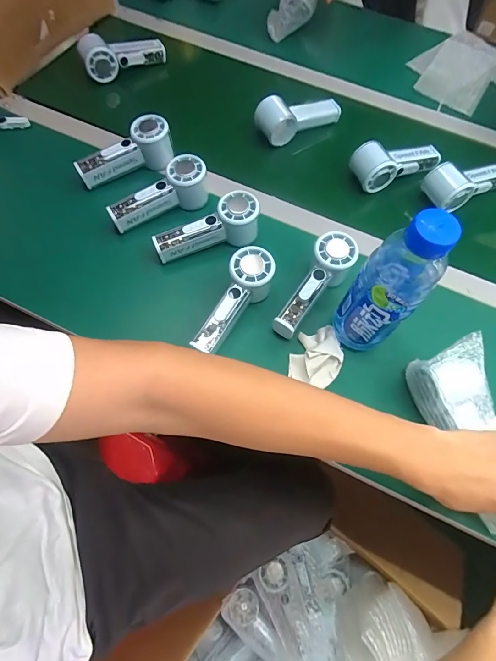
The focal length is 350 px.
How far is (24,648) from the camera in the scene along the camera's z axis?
1.134 feet

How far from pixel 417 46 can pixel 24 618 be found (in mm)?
1193

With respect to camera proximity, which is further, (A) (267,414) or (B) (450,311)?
(B) (450,311)

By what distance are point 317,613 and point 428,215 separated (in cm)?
61.5

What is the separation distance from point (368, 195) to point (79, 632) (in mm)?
725

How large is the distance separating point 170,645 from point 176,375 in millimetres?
630

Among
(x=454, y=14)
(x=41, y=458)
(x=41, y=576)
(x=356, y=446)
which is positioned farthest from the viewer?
(x=454, y=14)

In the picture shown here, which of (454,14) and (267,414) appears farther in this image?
(454,14)

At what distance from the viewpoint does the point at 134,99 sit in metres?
0.714

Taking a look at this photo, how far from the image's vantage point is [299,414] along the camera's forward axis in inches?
10.33

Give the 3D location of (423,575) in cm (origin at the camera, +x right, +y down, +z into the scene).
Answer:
(33.5, 46.6, 67.3)

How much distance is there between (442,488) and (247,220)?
0.374m

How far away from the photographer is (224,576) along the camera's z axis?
1.541 ft

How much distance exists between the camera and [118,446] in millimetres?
581

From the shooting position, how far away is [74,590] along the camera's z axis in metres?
0.407

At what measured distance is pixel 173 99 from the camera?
0.722 m

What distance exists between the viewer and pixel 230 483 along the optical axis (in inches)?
21.66

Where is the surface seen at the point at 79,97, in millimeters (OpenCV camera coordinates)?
(-340, -471, 714)

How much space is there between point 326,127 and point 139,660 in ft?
3.263

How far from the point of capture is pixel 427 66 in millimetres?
703

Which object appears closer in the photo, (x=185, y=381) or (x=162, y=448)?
(x=185, y=381)

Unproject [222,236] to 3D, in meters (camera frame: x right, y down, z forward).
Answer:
(-0.036, -0.134, 0.504)

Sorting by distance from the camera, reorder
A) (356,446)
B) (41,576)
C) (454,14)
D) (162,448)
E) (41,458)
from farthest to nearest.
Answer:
(454,14) > (162,448) > (41,458) > (41,576) > (356,446)
